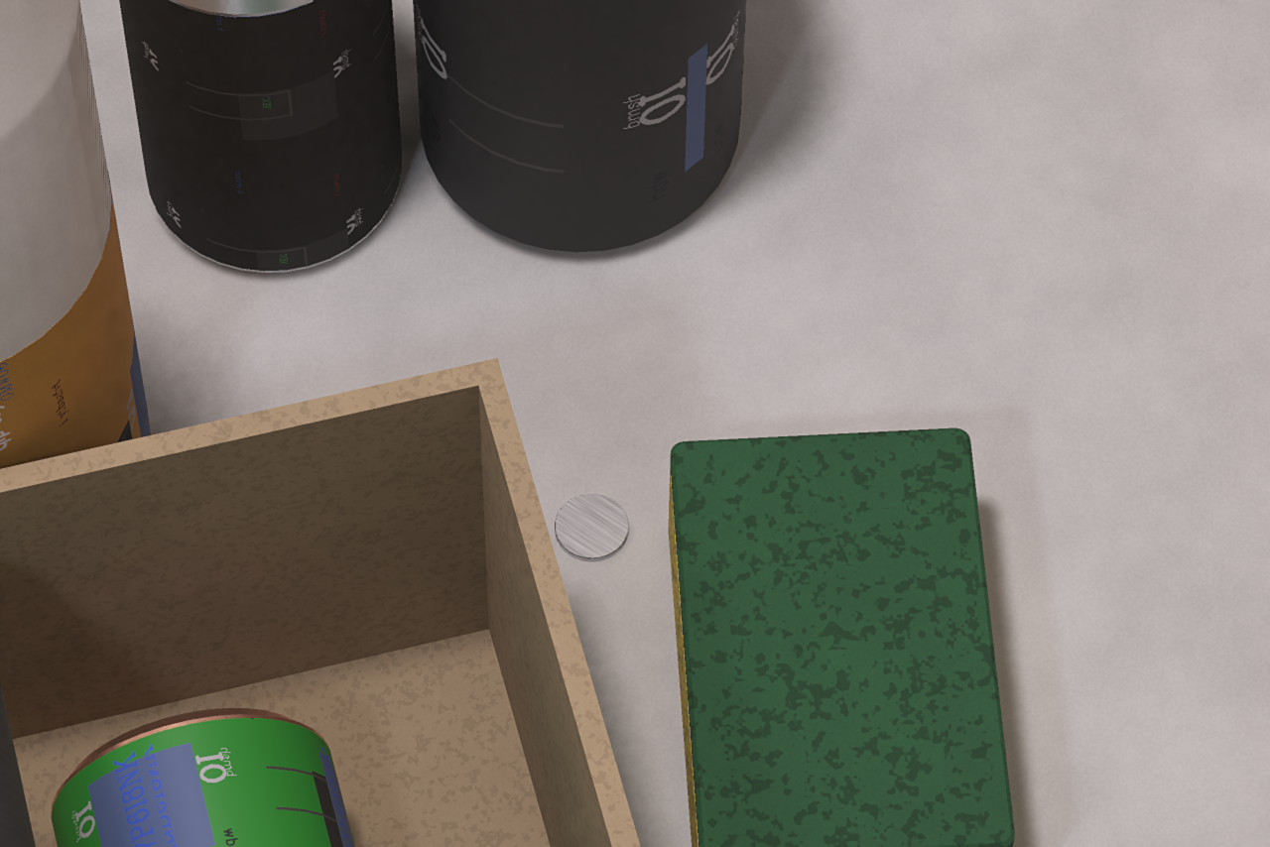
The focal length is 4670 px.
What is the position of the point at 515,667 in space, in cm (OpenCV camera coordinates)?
(-2.8, 5.7, 109.7)

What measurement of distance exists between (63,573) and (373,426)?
8.1 centimetres

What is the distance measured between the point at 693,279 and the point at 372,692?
143 millimetres

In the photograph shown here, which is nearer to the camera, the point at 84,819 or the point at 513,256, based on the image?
the point at 84,819

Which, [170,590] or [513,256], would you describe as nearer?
[170,590]

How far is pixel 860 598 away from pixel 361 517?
0.121m

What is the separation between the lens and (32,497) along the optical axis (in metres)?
1.029

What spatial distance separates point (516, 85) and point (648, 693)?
0.495 feet

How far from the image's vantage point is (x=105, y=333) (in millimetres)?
1033

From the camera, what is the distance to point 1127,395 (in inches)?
46.36

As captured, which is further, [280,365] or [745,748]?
[280,365]

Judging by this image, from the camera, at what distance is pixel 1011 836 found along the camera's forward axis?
1072 millimetres

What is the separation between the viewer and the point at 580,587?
114.9 cm

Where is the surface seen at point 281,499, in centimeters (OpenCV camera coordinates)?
(-8.0, 1.7, 105.9)

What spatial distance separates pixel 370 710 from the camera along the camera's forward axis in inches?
44.41

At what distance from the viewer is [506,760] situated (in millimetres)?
1122

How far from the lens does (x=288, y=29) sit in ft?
3.605
